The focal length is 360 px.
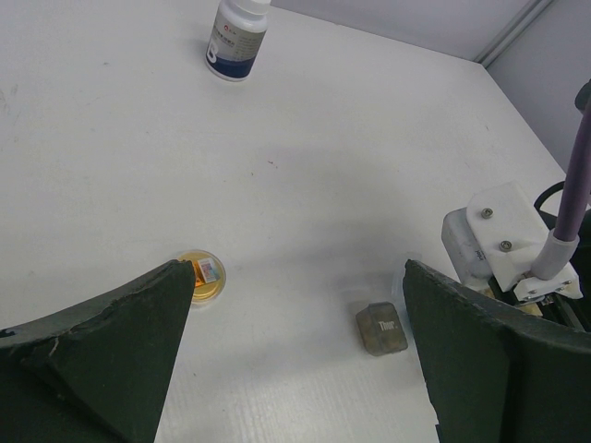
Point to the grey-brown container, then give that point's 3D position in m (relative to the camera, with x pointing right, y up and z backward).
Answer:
(381, 329), at (0.067, -0.081, -0.280)

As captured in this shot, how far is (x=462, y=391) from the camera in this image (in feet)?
0.310

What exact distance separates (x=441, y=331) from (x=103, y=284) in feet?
0.686

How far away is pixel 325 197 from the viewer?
361 millimetres

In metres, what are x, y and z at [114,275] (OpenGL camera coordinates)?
(-0.120, -0.033, -0.238)

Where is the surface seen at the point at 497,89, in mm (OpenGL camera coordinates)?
(412, 277, -734)

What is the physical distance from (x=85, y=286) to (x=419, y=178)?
0.375 metres

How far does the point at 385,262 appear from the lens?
0.349m

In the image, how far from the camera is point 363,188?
39.3 cm

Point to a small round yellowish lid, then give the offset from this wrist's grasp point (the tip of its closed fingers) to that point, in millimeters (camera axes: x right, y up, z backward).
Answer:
(205, 275), offset (-63, -17, -101)

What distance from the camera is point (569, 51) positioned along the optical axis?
2.235 ft

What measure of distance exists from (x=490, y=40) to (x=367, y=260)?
693 mm

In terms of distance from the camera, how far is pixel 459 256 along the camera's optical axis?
0.636 ft

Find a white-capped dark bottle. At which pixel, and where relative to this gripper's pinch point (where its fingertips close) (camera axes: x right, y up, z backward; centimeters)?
(235, 37), offset (-5.8, 20.0, -19.9)

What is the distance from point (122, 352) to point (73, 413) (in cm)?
2.0

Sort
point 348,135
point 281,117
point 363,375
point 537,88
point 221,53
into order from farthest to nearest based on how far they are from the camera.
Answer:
point 537,88 → point 348,135 → point 281,117 → point 221,53 → point 363,375

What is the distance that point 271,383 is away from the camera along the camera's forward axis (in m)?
0.245

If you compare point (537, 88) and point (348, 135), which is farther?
point (537, 88)

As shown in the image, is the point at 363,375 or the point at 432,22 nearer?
the point at 363,375

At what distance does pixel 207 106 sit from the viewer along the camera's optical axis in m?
0.357
